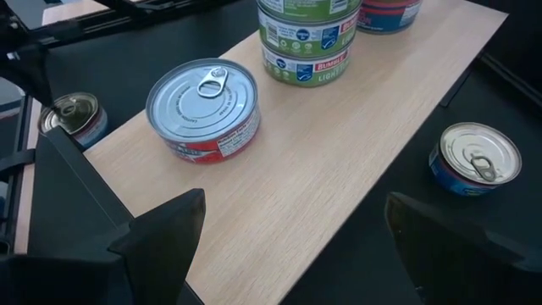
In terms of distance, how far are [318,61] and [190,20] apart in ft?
1.49

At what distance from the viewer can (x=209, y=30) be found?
1.794 ft

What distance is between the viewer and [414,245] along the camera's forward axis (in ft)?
0.29

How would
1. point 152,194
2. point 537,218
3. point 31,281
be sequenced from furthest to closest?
point 537,218 > point 152,194 > point 31,281

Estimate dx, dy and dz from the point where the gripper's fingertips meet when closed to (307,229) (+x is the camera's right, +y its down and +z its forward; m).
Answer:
(0.013, 0.031, 0.073)

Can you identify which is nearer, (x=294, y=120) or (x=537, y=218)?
(x=294, y=120)

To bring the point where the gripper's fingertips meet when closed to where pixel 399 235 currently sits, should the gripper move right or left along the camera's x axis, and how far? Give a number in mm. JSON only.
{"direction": "right", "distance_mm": 34}

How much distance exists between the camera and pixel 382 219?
329 millimetres

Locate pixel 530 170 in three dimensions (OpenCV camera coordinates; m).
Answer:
(0.333, 0.021, 0.348)

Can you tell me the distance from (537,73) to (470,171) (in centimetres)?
29.0

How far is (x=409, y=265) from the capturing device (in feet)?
0.30

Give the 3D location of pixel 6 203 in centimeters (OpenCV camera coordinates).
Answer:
(-37.0, 6.9, 37.7)

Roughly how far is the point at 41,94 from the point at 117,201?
343 millimetres

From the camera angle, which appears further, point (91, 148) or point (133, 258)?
point (91, 148)

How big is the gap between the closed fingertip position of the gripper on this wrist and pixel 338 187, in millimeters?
95

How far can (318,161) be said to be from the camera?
209 millimetres

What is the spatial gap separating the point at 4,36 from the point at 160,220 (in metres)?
0.42

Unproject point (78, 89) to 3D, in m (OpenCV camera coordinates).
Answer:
(-0.345, -0.116, 0.482)

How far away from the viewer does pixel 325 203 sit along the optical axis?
19.1 cm

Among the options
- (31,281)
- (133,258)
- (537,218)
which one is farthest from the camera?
(537,218)

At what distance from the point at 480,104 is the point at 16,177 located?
0.70 metres

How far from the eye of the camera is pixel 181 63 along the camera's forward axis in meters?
0.50

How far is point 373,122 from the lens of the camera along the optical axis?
0.23 m

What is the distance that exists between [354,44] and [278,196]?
0.18 metres

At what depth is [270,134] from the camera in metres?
0.23

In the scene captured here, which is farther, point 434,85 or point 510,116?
point 510,116

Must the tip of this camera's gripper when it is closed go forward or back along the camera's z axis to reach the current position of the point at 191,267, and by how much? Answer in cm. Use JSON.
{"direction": "forward", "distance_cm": 6.5}
